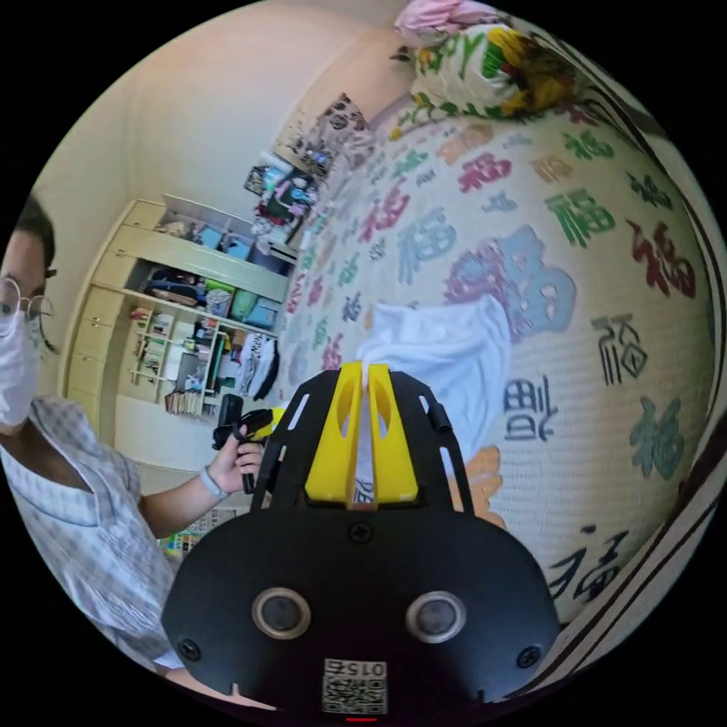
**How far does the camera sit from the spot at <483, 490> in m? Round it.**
0.22 m.

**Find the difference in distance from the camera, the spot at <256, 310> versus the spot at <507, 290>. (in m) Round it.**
2.51 m.

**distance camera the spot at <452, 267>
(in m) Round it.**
0.33 m.

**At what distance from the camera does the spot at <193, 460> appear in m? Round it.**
2.39 m.

